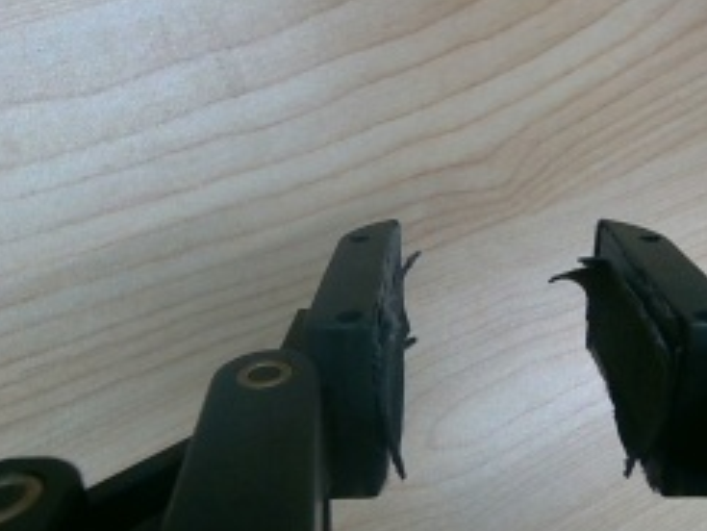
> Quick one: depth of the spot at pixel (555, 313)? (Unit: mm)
167
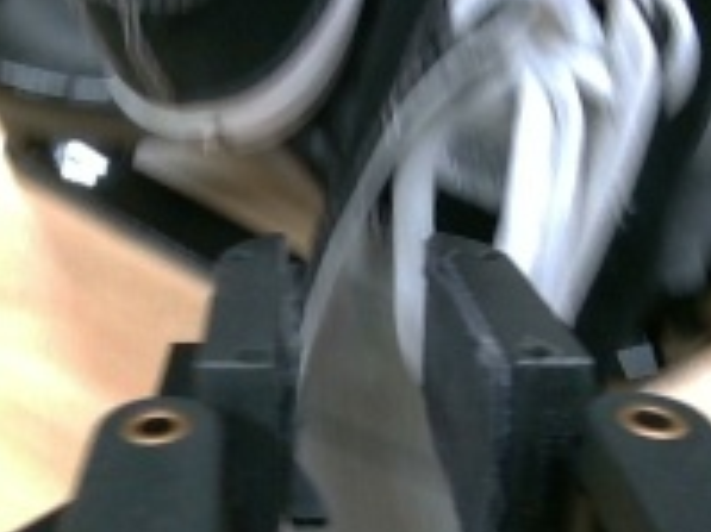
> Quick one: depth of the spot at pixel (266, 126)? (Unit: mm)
203
